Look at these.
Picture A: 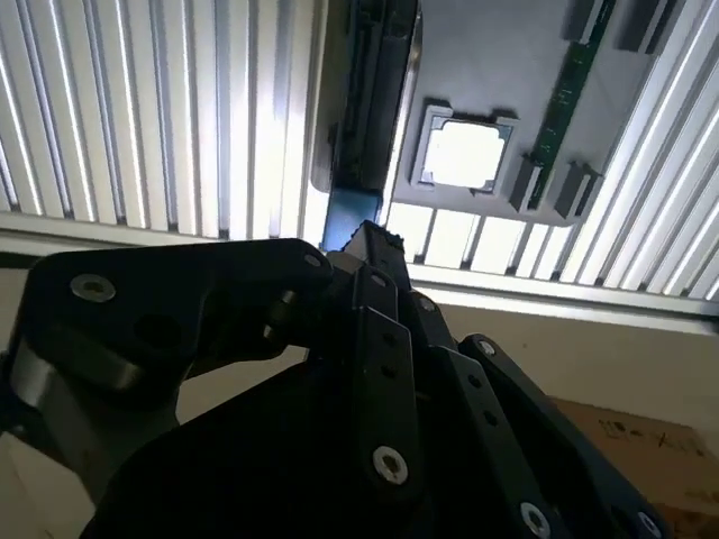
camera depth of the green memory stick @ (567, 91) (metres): 0.28
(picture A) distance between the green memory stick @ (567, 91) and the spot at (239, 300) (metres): 0.27
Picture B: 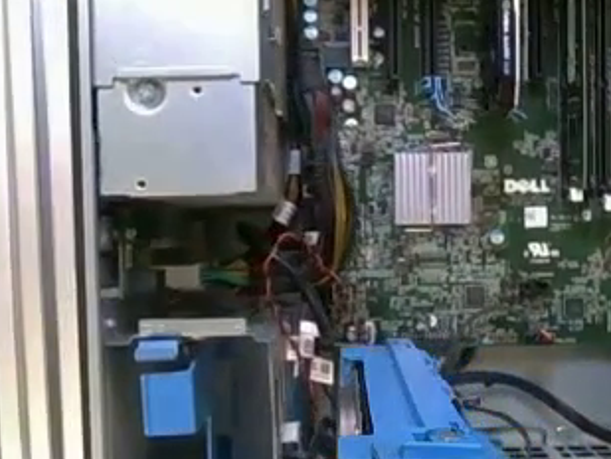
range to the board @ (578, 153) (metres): 0.46
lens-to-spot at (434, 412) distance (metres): 0.13
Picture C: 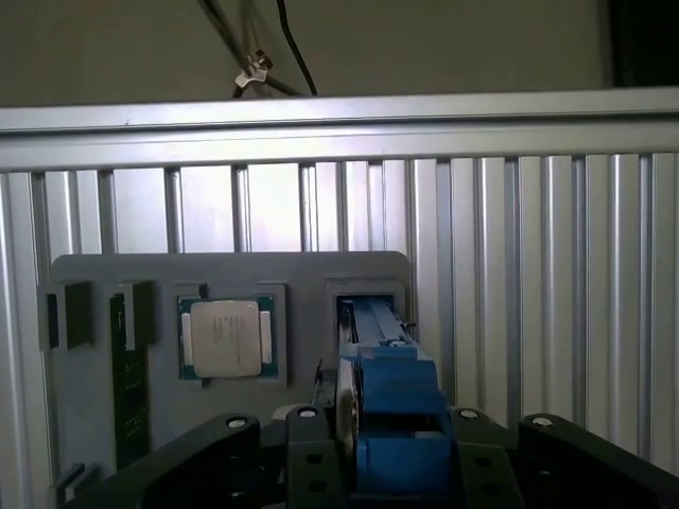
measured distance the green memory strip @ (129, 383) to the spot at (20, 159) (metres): 0.15
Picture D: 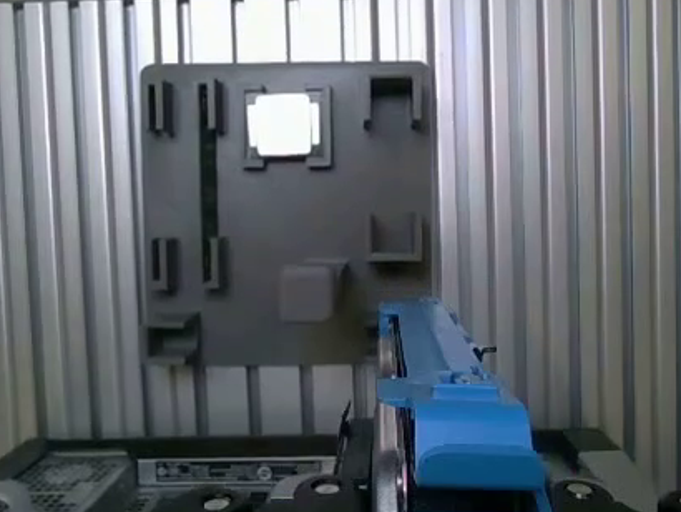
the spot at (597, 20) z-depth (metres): 0.47
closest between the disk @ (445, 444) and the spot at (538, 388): disk @ (445, 444)
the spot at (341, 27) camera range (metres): 0.48
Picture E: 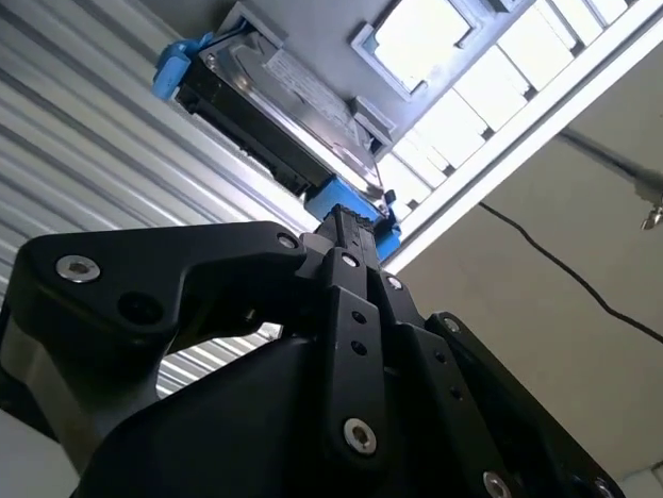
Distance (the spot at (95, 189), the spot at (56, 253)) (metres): 0.32
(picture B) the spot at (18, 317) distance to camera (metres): 0.51
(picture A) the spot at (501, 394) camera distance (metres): 0.11
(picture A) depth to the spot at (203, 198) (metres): 0.34
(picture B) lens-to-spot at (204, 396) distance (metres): 0.35
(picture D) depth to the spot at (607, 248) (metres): 0.47
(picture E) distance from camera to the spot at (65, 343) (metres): 0.07
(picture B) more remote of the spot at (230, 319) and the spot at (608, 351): spot at (608, 351)
